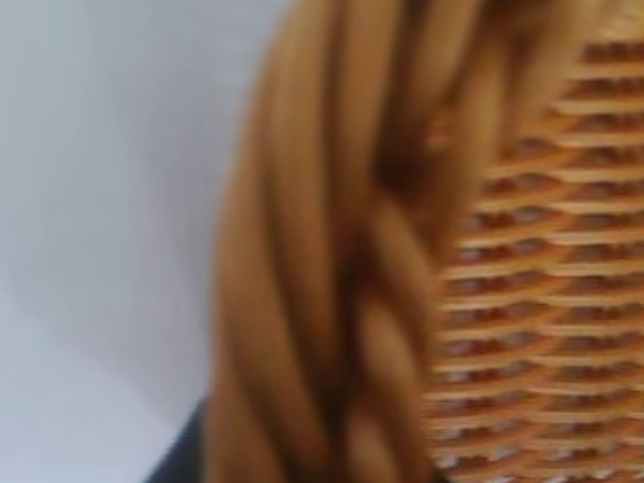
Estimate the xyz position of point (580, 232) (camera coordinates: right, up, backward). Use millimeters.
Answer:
(44, 2, -178)

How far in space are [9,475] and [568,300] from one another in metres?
0.111

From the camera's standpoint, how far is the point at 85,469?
205 millimetres

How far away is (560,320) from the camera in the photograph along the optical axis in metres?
0.184

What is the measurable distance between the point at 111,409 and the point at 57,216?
0.041 metres

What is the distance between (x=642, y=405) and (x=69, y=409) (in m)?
0.108

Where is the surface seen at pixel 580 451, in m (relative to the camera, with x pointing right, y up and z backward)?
(0.048, -0.039, -0.194)

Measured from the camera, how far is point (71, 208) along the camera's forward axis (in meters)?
0.190

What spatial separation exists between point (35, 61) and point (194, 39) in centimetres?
2.8

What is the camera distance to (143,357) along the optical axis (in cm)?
20.2

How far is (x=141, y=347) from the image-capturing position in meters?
0.202

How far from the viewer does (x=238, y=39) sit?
191 millimetres

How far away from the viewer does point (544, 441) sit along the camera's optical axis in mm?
191

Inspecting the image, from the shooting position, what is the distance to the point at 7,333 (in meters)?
0.193

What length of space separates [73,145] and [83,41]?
1.9cm

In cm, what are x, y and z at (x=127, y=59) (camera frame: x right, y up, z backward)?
(-3.5, 3.3, -18.6)

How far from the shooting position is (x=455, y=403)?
18.4cm
